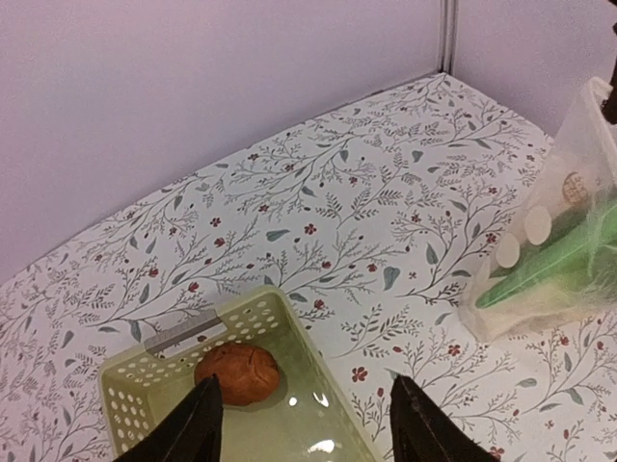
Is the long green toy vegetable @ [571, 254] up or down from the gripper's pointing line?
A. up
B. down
B

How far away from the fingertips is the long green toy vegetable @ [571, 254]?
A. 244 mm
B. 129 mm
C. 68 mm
A

